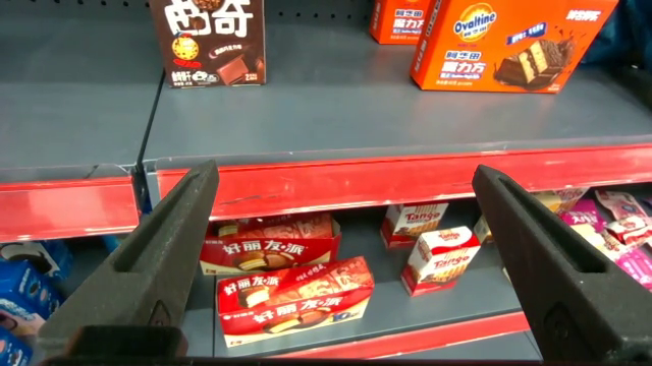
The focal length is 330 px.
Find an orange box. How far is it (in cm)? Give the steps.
Pixel: (499, 45)
Edge pixels: (417, 46), (587, 46)
Size in the image = 587 - 417 = 170 px
Physical size ~ 17.4 cm
Depth = focal length * physical size / size in the image = 330 * 17.4 / 170 = 33.8 cm
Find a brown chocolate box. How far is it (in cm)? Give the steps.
Pixel: (209, 29)
Edge pixels: (160, 44), (264, 40)
Size in the image = sqrt((264 - 160)**2 + (44 - 40)**2) = 104 px
Physical size ~ 8.8 cm
Depth = focal length * physical size / size in the image = 330 * 8.8 / 104 = 27.9 cm
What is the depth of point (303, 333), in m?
0.538
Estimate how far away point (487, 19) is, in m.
0.306
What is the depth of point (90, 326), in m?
0.061
